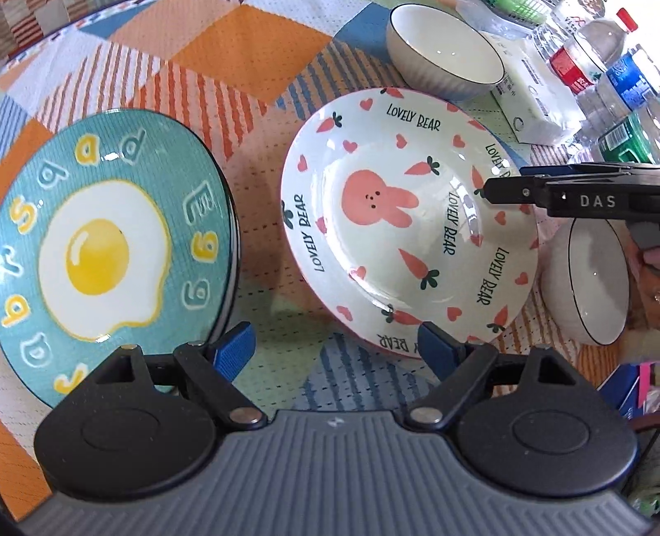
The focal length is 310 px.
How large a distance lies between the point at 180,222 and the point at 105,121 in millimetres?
100

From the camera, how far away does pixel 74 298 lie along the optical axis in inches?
5.70

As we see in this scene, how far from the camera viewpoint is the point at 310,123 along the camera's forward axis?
0.620 feet

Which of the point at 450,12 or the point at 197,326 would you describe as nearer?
the point at 197,326

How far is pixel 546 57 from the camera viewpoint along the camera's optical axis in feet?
0.866

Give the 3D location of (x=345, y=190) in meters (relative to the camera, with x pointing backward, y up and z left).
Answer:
(-0.209, 0.044, -0.008)

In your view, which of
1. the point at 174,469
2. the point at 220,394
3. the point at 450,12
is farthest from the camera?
the point at 450,12

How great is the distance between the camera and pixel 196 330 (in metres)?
0.146

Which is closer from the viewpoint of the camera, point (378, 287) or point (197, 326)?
point (197, 326)

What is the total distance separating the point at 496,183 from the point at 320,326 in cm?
14.9

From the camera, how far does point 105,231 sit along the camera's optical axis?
6.31 inches

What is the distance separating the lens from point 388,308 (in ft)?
0.631

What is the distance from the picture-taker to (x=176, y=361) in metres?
0.085

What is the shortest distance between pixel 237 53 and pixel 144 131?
0.131 m

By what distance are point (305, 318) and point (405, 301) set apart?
6.6cm

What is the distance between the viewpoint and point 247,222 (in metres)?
0.198

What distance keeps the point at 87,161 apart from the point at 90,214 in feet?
0.138

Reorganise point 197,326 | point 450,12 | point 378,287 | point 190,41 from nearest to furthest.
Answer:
point 197,326 → point 378,287 → point 190,41 → point 450,12

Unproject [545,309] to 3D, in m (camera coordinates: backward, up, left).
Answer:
(-0.230, -0.051, -0.194)

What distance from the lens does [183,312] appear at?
0.156 m

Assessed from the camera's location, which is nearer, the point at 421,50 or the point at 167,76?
the point at 167,76

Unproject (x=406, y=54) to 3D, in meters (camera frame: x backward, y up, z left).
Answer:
(-0.205, 0.162, -0.058)

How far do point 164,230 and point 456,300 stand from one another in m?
0.201
